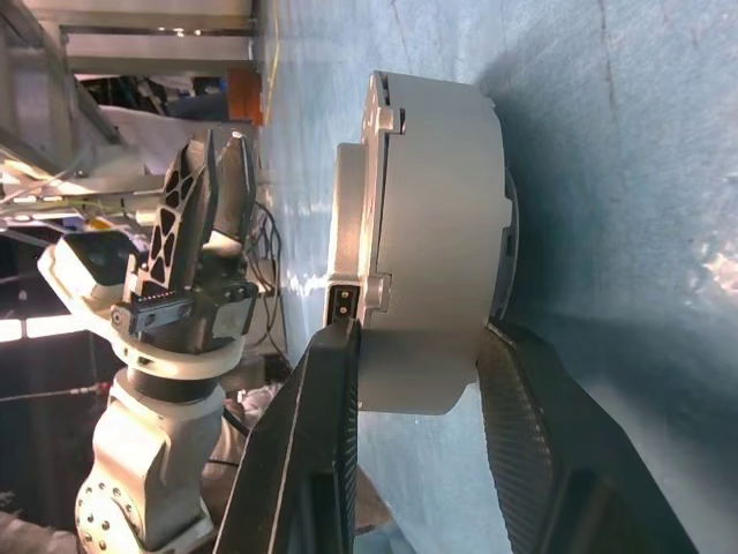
Distance between the point at (384, 150) and the motor housing at (438, 230) please
Roughly is fine.
2 cm
What's the straight distance from the point at (393, 366) over to the point at (635, 188)?
A. 11 cm
B. 6 cm
B. 6 cm
What is the direct line distance between the point at (692, 416) and the point at (494, 428)?
A. 2 cm
B. 3 cm
B. 3 cm
What distance separates the point at (384, 150) from the camera?
A. 5 cm
B. 26 cm
C. 15 cm
D. 9 cm
D. 9 cm
What's the distance from my viewpoint to the motor housing at (438, 230)?
A. 9 cm
B. 18 cm
A. 9 cm
What's the z-distance of the point at (217, 412) from the camera?
A. 12 cm
B. 25 cm
B. 25 cm
What's the camera's distance to the point at (692, 416)?
A. 4 cm
B. 2 cm
C. 8 cm
C. 8 cm
